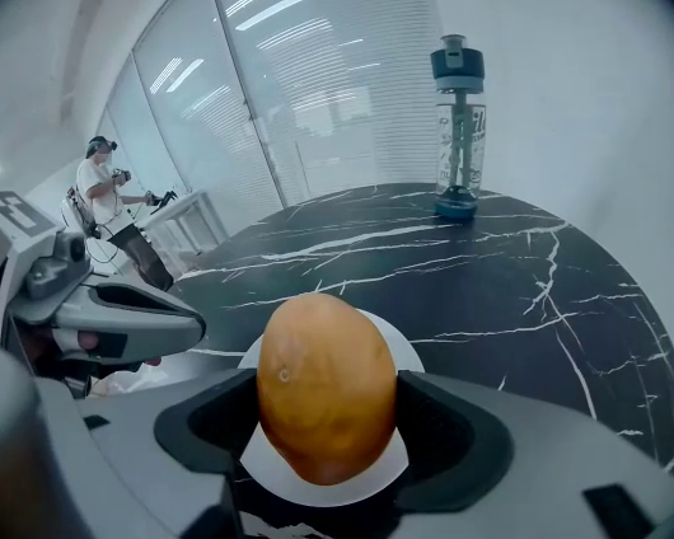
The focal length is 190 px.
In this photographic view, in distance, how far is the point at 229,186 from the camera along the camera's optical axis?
1.426 meters

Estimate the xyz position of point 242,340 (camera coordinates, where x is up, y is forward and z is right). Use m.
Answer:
(-0.075, 0.185, -0.102)

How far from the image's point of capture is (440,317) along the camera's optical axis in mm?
162

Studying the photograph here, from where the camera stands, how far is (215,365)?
16.5 centimetres

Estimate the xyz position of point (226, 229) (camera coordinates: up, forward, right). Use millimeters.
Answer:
(427, 1821, -1142)

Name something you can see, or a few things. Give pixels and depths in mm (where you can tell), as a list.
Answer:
- food (324, 387): 60 mm
- bottle (460, 131): 200 mm
- plate (406, 351): 136 mm
- person (97, 183)

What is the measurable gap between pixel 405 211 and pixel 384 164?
0.706m

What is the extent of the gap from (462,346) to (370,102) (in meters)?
1.032

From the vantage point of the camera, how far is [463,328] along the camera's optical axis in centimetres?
14.7

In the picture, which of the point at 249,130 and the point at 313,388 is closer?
the point at 313,388

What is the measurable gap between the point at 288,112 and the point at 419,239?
45.70 inches

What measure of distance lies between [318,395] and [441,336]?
0.131 meters

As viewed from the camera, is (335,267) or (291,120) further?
(291,120)

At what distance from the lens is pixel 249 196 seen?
56.55 inches

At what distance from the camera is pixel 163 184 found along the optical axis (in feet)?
5.482

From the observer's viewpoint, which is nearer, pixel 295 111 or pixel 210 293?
pixel 210 293

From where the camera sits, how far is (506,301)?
15.4 centimetres

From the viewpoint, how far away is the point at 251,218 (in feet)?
5.241
